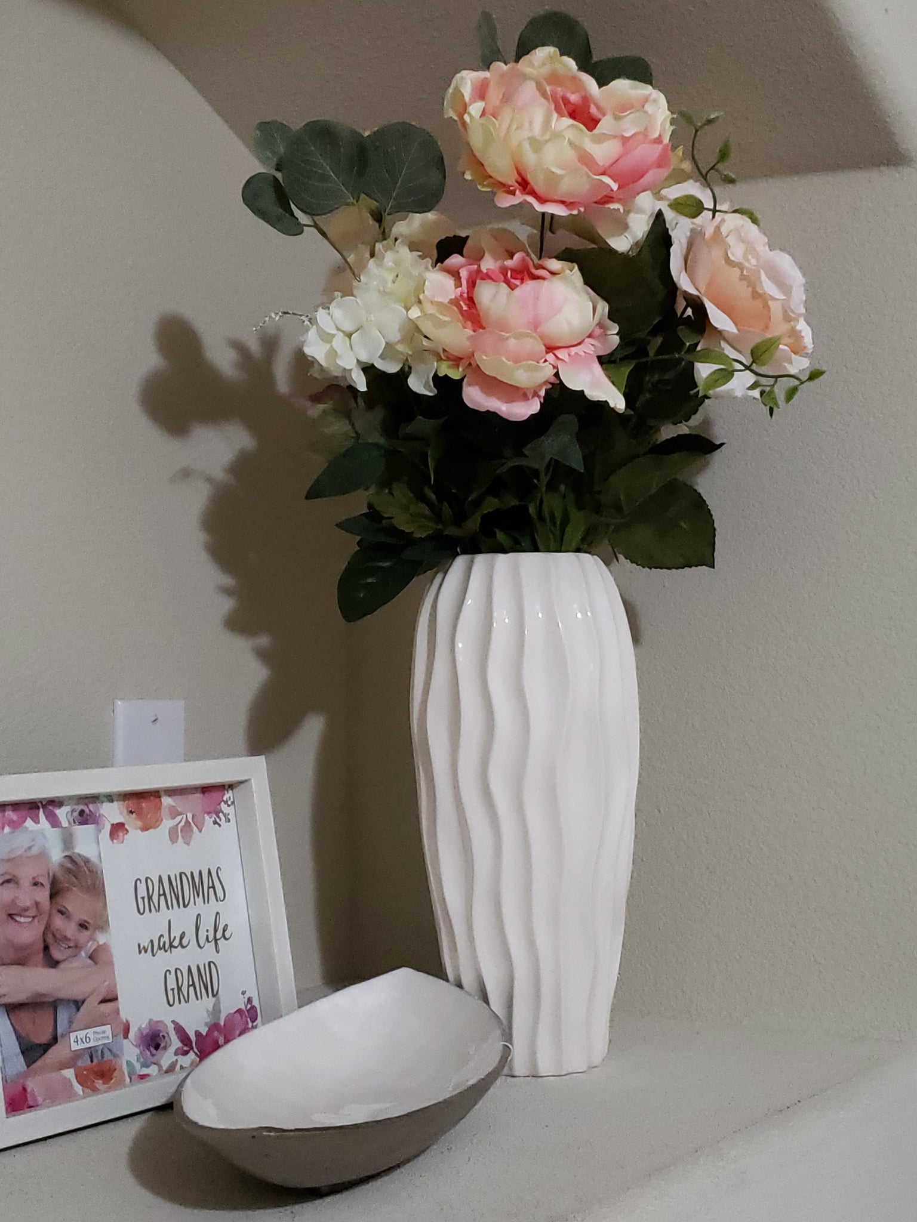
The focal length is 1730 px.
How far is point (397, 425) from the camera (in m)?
1.033
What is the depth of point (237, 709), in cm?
117.6
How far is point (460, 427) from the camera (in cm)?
100.7
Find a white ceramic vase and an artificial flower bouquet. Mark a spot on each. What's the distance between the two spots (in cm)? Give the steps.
White ceramic vase: at (528, 791), depth ~ 99.0 cm
Artificial flower bouquet: at (531, 315), depth ~ 93.1 cm
Difference in the image plane ~ 26.3 cm
Depth difference = 99.0 - 93.1 = 5.9 cm
Total distance = sqrt(difference in the image plane**2 + depth difference**2) = sqrt(26.3**2 + 5.9**2) = 27.0 cm
